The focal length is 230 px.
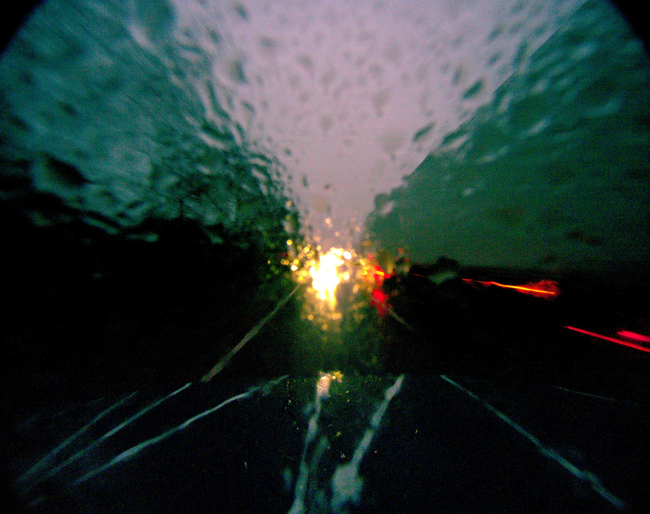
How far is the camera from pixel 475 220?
3732 millimetres

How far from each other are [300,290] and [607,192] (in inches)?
429

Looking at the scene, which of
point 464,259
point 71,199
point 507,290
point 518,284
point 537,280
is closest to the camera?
point 537,280

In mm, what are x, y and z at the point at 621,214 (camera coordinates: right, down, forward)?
(2433, -370, 1882)

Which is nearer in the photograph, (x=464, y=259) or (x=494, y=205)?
(x=494, y=205)

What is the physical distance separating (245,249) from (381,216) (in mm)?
17837

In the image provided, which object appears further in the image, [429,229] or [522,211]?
[429,229]

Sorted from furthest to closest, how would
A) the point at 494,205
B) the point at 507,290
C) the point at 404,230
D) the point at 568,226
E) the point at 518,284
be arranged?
the point at 404,230
the point at 494,205
the point at 507,290
the point at 518,284
the point at 568,226

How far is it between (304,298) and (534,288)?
800 centimetres

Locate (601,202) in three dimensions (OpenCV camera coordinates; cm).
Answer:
(246, -51, 204)

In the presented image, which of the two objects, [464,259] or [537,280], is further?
[464,259]

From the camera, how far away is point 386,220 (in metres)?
9.59

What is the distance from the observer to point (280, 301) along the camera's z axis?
9.55 m

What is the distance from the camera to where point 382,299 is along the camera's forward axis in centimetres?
945

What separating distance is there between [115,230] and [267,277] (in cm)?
1269

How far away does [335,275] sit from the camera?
842 inches

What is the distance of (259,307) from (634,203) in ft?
29.4

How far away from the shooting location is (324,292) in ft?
36.3

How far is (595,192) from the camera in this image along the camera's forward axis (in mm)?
2079

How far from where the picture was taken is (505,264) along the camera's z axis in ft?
10.0

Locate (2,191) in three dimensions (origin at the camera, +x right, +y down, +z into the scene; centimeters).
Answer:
(-845, -178, 596)

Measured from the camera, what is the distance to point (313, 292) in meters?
11.1

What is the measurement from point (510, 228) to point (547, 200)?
0.58 metres
